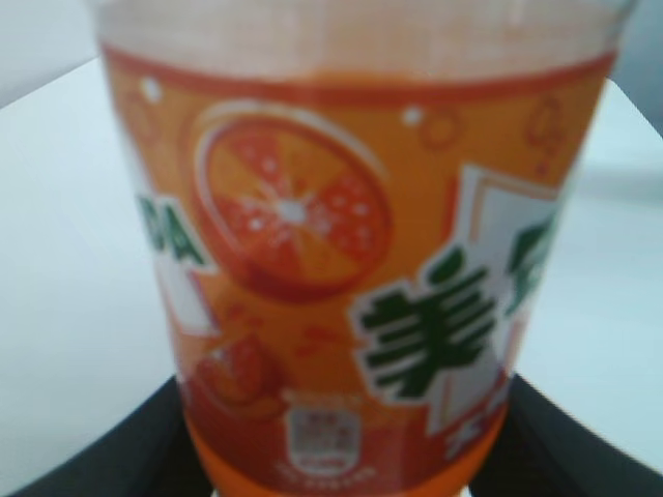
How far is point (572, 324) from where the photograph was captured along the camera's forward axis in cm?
24.2

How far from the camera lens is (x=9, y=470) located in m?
0.177

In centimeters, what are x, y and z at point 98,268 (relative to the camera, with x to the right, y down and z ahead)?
(-11.9, 1.9, 26.2)

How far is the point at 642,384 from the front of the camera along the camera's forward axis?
0.215m

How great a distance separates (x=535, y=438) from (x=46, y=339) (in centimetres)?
21.3

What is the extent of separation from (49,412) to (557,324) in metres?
0.220

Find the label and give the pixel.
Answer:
(353, 258)

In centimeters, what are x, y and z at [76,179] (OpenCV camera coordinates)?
(-16.2, -3.3, 32.7)

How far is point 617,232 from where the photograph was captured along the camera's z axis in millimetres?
301

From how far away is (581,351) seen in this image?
0.751ft

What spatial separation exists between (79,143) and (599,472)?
375 millimetres

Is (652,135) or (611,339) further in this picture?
(652,135)

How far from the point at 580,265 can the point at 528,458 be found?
0.737 ft

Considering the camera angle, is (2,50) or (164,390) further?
(2,50)

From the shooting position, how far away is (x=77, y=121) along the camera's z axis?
0.389m

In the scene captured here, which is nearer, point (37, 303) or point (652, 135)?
point (37, 303)

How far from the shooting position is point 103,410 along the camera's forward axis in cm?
19.8

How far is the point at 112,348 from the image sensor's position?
22.2 cm
